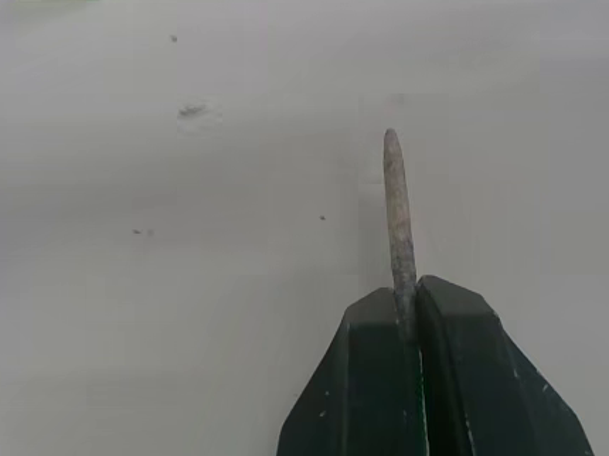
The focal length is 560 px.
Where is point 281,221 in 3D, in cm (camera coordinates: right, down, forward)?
(-0.5, -0.1, 13.5)

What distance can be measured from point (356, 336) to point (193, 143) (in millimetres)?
95

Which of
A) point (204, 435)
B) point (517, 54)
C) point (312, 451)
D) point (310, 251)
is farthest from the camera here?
point (517, 54)

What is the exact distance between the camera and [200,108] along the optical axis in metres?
0.165

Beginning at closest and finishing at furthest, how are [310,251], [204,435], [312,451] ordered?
[312,451]
[204,435]
[310,251]

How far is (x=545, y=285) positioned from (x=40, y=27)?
18.1cm

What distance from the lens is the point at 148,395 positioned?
0.360 ft

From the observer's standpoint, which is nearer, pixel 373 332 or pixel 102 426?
pixel 373 332

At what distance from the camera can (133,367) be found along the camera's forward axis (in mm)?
114

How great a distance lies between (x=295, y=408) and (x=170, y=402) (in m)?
0.047

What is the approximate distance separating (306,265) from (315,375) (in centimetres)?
5.3

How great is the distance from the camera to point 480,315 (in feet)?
0.252

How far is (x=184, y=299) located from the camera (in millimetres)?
123

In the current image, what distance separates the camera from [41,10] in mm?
204

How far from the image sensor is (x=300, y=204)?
138 millimetres

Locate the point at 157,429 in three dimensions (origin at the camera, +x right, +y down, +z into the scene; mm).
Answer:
(-27, 38, 105)

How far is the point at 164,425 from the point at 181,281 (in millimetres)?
33

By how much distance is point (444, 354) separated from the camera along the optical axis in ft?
0.234

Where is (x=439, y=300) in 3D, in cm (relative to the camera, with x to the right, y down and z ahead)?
(2.0, 1.1, 8.3)

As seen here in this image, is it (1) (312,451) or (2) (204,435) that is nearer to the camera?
(1) (312,451)

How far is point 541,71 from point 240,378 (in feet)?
0.434

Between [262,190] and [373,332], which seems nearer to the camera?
[373,332]

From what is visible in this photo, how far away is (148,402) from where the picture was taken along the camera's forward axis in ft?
0.356
